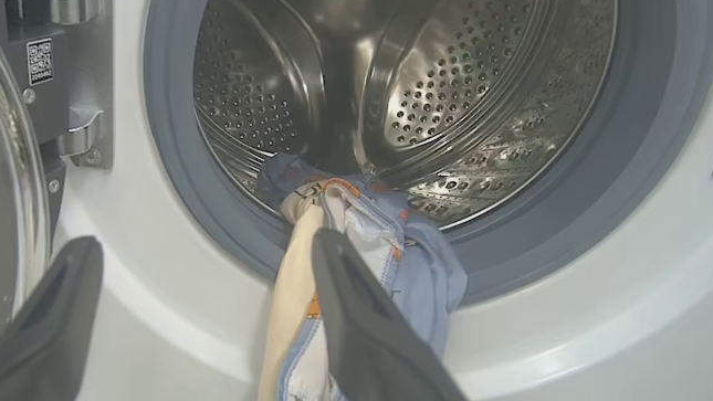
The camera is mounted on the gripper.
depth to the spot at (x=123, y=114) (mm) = 313
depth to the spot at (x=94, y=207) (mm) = 343
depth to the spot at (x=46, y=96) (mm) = 243
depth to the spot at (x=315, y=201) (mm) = 426
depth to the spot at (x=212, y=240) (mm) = 375
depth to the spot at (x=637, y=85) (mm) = 385
